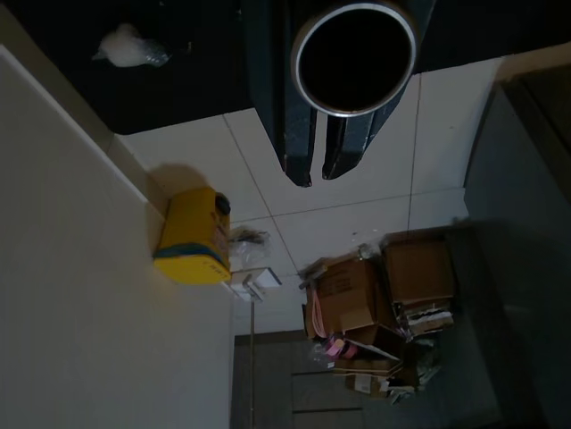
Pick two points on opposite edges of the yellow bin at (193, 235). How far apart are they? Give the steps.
True size ≈ 21.7 cm
Endpoints: (161, 236), (227, 235)
Apparent size = √((227 − 161)² + (236 − 235)²) = 66 px
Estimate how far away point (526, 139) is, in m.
0.780
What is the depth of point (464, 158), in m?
1.135
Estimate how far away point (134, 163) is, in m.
1.089
